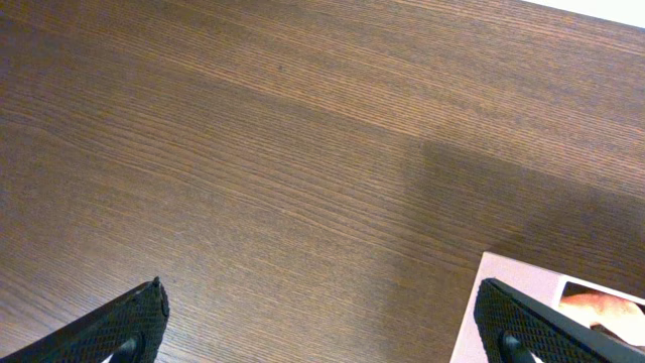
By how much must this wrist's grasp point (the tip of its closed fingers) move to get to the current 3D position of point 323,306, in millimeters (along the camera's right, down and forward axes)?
(0, 75, 193)

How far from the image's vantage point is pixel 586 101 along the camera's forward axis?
287 millimetres

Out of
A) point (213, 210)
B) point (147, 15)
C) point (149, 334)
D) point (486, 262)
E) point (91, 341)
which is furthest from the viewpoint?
point (147, 15)

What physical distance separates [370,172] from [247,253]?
0.439ft

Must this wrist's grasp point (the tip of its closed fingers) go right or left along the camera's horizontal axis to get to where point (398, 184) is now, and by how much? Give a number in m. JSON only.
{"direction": "right", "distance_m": 0.068}

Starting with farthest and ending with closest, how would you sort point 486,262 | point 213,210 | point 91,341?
point 213,210
point 486,262
point 91,341

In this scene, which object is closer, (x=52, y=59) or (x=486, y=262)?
(x=486, y=262)

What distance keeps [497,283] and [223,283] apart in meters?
0.260

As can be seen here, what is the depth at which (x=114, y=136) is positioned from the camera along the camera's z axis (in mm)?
320

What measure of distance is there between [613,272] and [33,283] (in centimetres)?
52.4

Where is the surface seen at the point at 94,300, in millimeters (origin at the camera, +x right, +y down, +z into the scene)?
(-217, 112, 305)

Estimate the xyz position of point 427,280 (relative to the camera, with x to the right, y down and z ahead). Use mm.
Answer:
(90, 85, 284)

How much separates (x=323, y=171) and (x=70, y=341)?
0.247 meters

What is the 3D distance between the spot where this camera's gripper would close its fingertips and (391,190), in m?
0.209

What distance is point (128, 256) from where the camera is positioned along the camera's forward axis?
0.307 meters

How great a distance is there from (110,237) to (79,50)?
195 mm

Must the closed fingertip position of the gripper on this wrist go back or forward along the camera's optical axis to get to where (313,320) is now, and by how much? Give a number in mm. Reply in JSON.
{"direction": "forward", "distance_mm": 193}

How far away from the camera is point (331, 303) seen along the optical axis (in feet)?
0.945

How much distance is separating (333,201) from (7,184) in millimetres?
326

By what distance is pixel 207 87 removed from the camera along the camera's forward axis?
0.317 metres

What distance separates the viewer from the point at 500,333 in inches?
3.30

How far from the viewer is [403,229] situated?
289mm

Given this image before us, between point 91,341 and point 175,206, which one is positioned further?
point 175,206

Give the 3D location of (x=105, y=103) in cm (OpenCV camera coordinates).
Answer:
(-21.9, -7.9, 32.4)

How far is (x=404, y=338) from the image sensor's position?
28.1 cm

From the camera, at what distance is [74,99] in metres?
0.327

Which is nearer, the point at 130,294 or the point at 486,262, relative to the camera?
the point at 130,294
